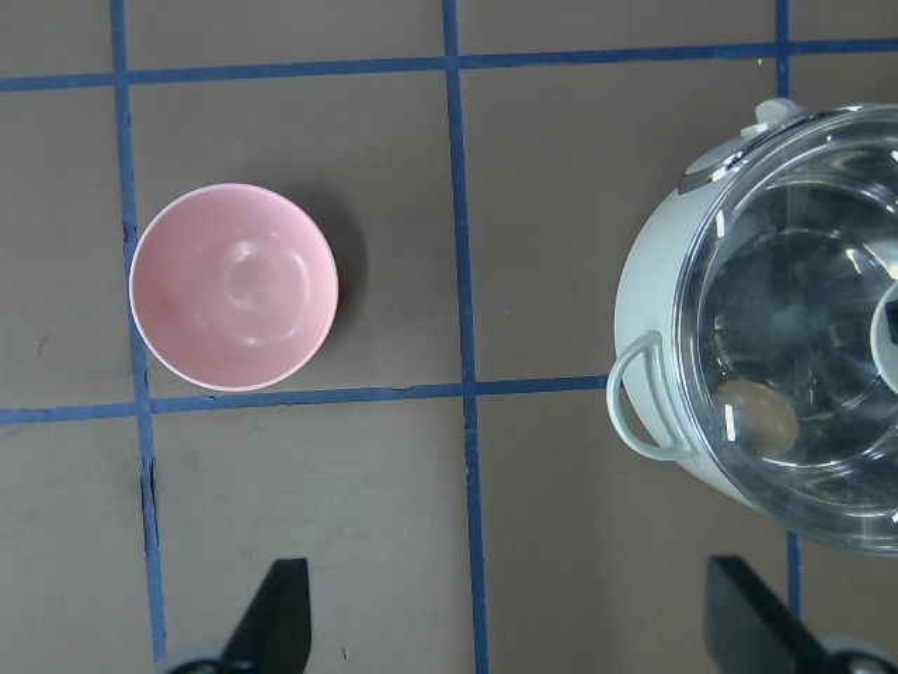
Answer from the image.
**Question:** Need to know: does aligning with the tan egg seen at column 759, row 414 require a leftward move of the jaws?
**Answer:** no

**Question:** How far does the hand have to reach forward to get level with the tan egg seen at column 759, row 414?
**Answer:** roughly 10.1 inches

